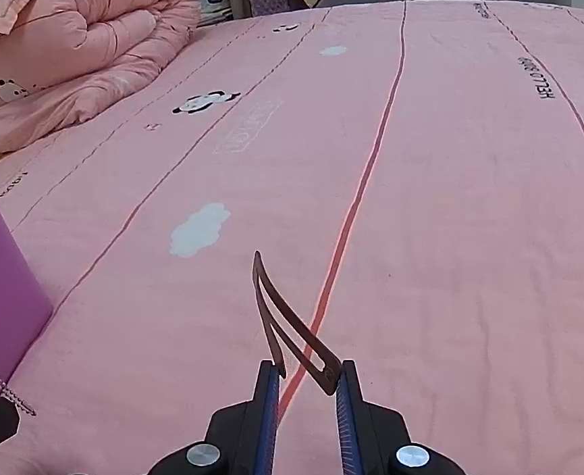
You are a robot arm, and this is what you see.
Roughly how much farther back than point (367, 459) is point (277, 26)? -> 43.6in.
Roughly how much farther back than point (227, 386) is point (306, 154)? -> 8.4in.
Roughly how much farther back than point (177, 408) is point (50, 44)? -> 21.1in.
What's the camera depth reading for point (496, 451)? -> 6.7in.
